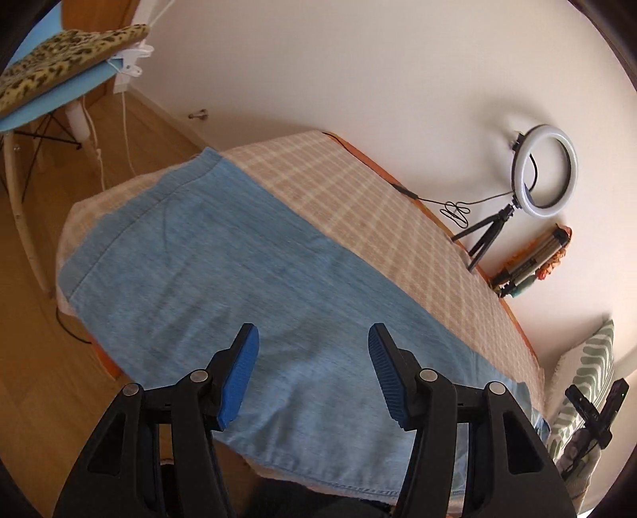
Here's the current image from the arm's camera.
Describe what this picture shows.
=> A black gripper with blue pads is above a piece of blue denim spread on a table with a checkered cloth, with a ring light by the wall and a blue chair nearby.
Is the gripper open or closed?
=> The gripper is open.
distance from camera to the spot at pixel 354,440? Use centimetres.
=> 15.4
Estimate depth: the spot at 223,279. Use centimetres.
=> 18.4
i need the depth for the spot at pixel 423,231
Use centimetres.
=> 47.1
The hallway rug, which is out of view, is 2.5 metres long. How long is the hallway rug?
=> The hallway rug is 2.5 metres long.
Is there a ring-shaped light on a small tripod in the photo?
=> Yes, there is.
